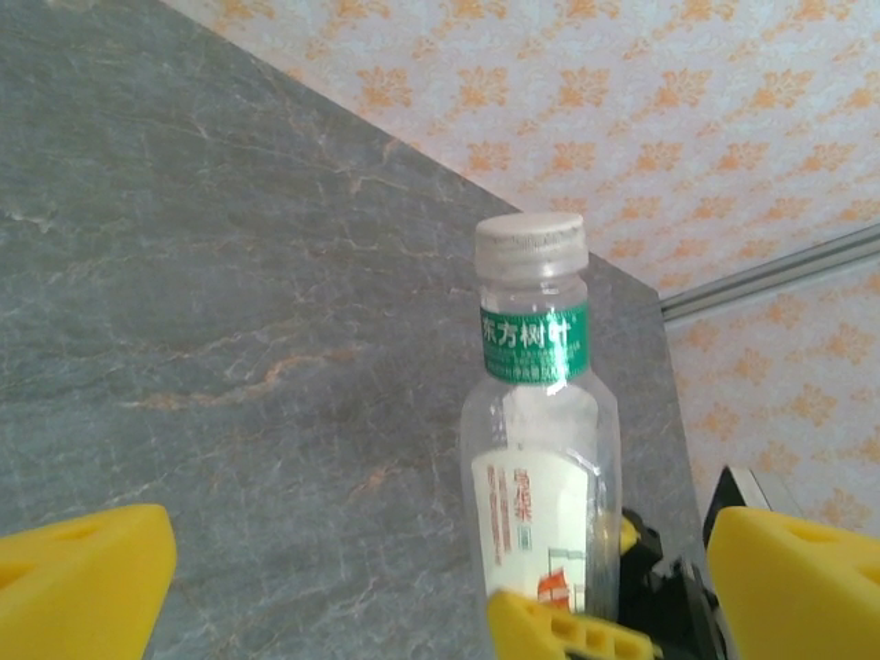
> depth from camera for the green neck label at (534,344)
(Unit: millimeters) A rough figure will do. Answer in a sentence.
The green neck label at (534,344) sits 191 millimetres from the camera.
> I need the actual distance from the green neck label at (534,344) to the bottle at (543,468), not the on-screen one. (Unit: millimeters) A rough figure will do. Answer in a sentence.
Measured point to point, the green neck label at (534,344) and the bottle at (543,468) are 45 millimetres apart.
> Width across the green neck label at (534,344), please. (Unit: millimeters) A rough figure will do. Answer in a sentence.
In reality, the green neck label at (534,344) is 26 millimetres wide.
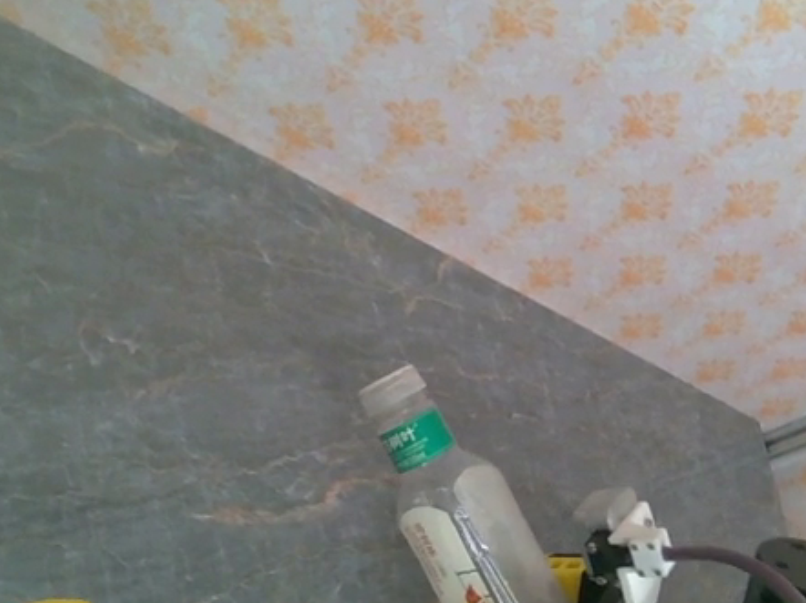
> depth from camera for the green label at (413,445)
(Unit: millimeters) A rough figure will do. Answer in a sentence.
The green label at (413,445) sits 427 millimetres from the camera.
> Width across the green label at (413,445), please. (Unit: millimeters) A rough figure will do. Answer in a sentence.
In reality, the green label at (413,445) is 27 millimetres wide.
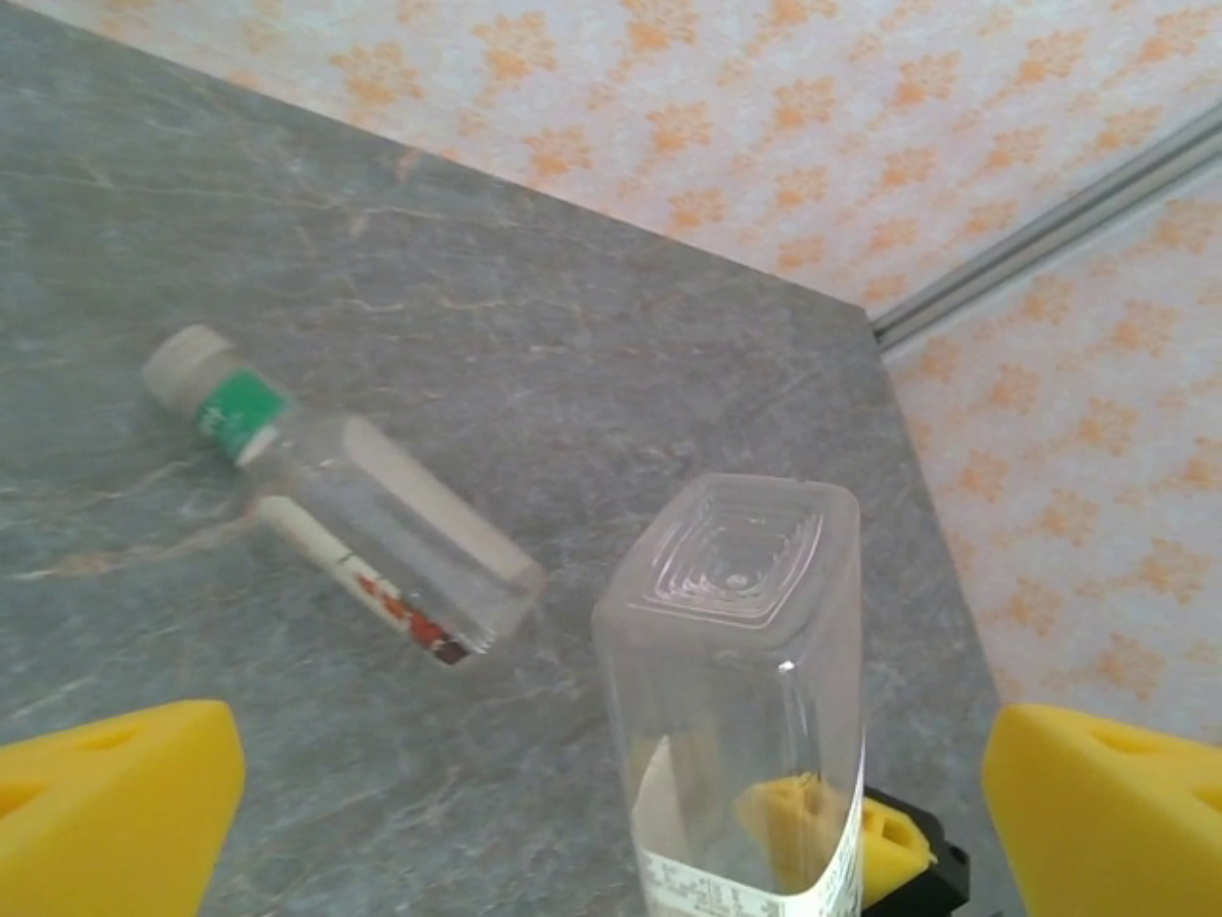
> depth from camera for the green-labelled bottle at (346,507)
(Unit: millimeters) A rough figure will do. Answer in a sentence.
The green-labelled bottle at (346,507) sits 337 millimetres from the camera.
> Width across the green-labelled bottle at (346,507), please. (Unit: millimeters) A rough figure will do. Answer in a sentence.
In reality, the green-labelled bottle at (346,507) is 65 millimetres wide.
